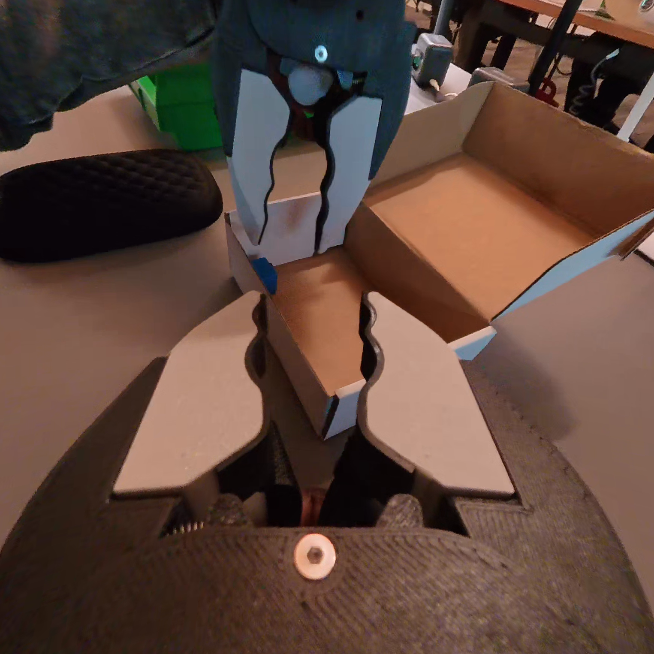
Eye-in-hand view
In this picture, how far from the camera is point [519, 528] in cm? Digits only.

5.9

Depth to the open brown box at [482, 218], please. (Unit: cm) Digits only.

24.5

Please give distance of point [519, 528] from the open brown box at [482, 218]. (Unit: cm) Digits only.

22.9

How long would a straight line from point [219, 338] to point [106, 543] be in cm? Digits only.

5.5

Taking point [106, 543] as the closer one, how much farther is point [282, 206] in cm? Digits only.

19.1

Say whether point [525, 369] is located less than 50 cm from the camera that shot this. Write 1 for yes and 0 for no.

1

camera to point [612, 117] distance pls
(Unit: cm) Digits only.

202.5

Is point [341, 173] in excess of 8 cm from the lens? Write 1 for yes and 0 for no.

1

